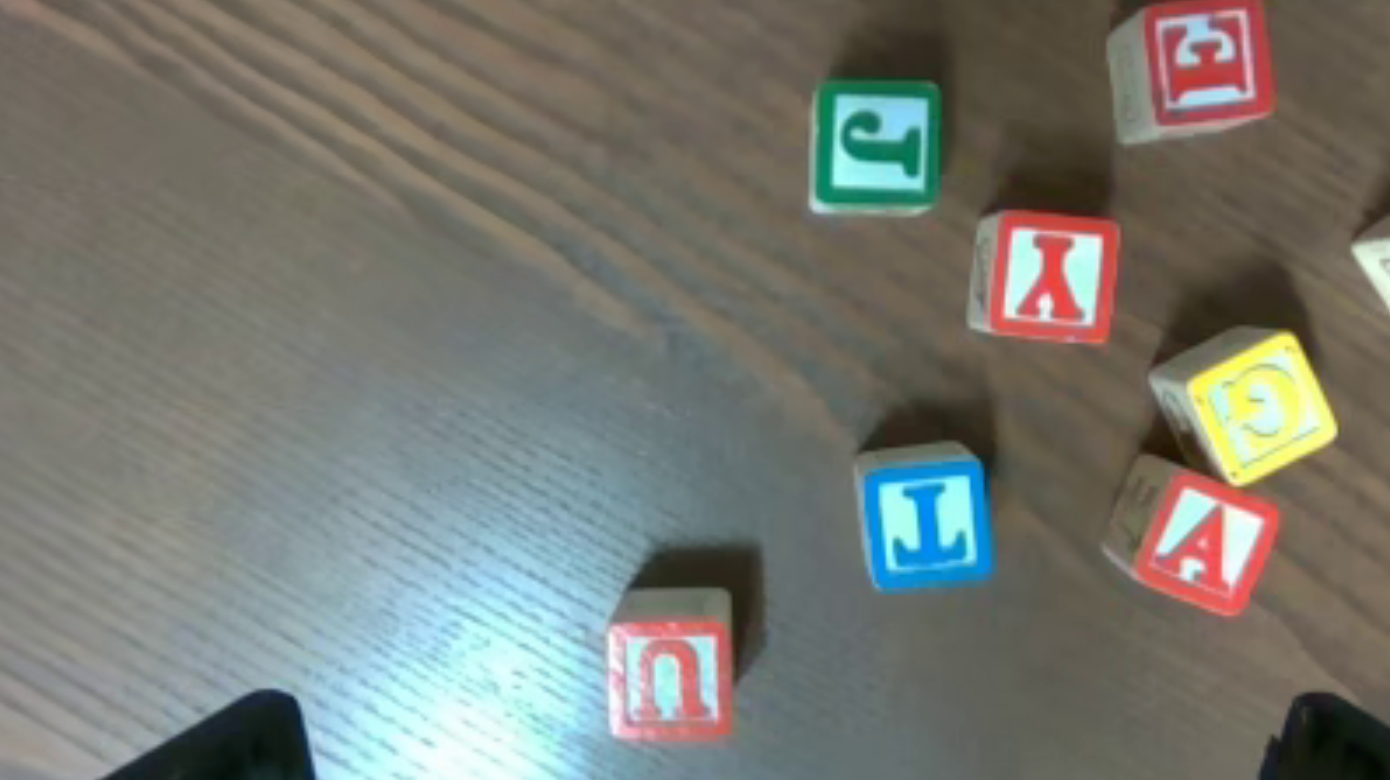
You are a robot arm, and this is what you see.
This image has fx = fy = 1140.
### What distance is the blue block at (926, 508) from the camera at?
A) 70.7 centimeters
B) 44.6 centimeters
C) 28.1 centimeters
C

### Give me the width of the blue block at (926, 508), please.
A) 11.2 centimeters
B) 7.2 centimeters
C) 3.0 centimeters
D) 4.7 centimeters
C

